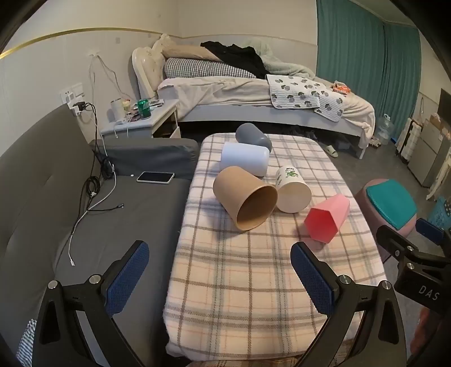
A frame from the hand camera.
### Which of the brown paper cup at (257, 205) or the phone at (151, 177) could be slid left, as the camera sees it, without getting any closer to the other?
the phone

### A sideways reach starts at the brown paper cup at (257, 205) and ends at the phone at (151, 177). Which image direction is that, left or right?
left

### For which would a laser rangefinder at the camera measure a longer light flight time: the brown paper cup at (257, 205) or the phone at (151, 177)?
the phone

